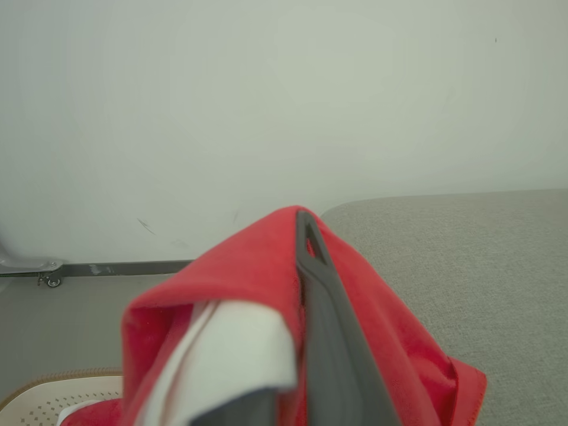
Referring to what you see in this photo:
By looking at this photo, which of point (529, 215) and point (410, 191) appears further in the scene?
point (410, 191)

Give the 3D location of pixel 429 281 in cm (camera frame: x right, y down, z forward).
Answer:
(15.6, 7.4, 31.7)

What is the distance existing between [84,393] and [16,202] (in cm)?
61.5

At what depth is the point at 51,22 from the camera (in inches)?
23.20

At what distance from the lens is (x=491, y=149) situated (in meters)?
0.714

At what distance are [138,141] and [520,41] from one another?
0.873 meters

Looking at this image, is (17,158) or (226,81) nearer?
(226,81)

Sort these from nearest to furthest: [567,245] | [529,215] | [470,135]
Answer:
[567,245], [529,215], [470,135]

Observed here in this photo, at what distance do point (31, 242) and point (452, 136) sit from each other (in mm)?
1203

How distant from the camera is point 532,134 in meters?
0.694

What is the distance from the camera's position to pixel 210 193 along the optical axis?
78.0 centimetres

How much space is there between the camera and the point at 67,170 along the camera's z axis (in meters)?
0.750

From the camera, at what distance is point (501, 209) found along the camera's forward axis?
0.438 metres

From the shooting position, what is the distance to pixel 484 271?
317 mm

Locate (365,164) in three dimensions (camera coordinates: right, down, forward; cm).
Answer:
(20.4, -12.0, 73.5)

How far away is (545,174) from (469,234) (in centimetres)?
57.4

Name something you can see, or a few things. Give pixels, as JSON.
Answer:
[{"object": "garment", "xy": [248, 277]}]

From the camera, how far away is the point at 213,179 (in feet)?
2.491
